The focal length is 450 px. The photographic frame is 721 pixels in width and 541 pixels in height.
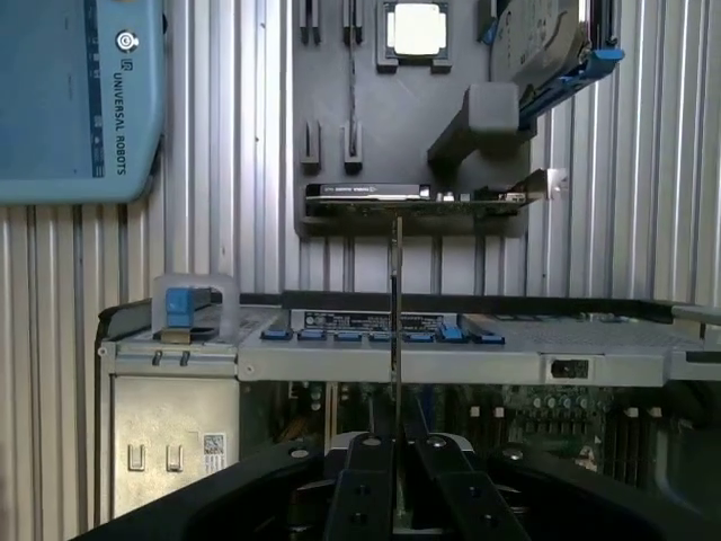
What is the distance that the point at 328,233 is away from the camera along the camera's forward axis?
0.387 meters

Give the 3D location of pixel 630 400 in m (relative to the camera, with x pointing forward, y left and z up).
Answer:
(0.381, -0.235, -0.108)

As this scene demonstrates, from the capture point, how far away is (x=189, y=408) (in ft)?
0.750

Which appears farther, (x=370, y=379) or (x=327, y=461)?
(x=370, y=379)

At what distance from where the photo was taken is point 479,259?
0.399 m

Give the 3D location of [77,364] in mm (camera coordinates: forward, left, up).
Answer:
(391, 251, -79)

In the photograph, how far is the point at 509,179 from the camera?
0.390 m

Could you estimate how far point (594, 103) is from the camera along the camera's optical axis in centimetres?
39.6

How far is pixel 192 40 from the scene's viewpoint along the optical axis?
1.258ft

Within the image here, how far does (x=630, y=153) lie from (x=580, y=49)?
0.195 metres

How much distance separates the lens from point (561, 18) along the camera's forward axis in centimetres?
26.2

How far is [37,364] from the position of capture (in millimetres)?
391

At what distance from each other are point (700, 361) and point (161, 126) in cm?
40.4

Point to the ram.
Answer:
[397,326]

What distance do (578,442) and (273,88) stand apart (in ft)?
1.342

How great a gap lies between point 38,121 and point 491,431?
0.451 m

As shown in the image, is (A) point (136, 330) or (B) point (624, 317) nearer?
(A) point (136, 330)

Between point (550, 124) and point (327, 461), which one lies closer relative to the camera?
point (327, 461)
